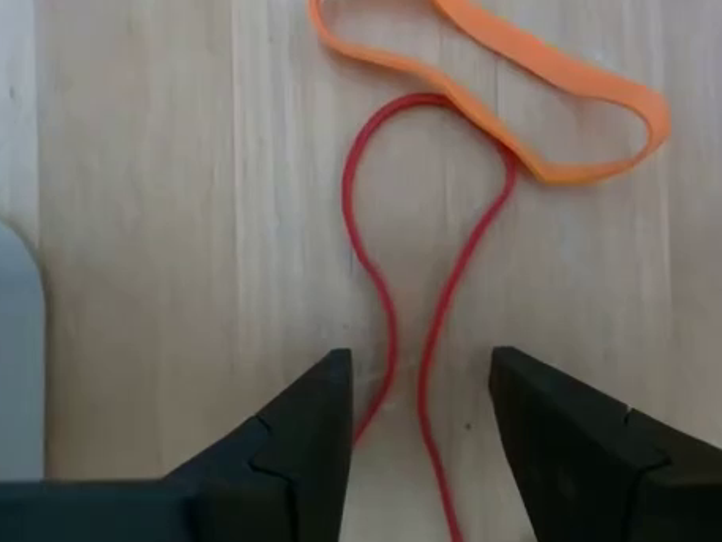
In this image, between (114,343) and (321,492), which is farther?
(114,343)

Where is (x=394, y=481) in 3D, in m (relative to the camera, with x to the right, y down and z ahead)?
(0.006, 0.041, 0.099)

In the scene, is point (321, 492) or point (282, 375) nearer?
point (321, 492)

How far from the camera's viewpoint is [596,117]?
93 mm

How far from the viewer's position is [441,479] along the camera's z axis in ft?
0.319

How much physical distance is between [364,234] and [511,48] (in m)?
0.044

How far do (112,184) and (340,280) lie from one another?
0.049m

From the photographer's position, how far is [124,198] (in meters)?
0.101

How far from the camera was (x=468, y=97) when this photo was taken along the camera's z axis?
0.306 ft

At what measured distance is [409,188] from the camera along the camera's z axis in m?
0.097

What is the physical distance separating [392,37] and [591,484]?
0.268 ft

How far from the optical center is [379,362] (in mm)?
98

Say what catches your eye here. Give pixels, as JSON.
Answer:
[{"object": "orange rubber band", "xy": [496, 56]}]

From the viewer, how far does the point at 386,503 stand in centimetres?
9.9

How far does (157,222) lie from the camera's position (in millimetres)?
101

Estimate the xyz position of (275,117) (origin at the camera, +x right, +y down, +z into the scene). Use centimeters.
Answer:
(-1.6, -2.9, 9.9)

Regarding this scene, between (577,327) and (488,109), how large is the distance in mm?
44
